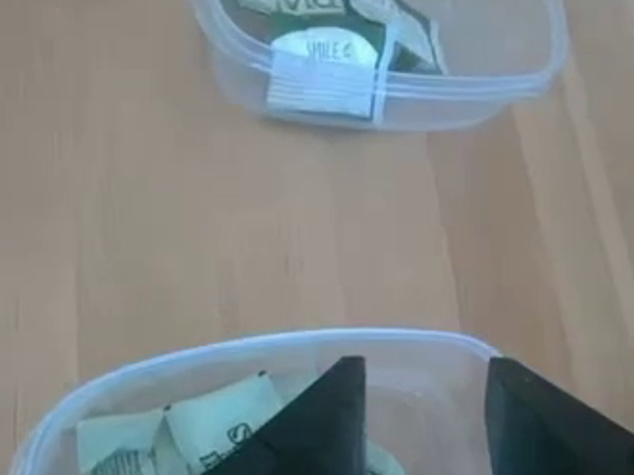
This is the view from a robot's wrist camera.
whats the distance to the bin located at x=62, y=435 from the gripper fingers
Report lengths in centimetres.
13.6
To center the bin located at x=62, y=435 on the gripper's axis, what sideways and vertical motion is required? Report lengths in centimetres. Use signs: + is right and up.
[-10.5, -5.3]
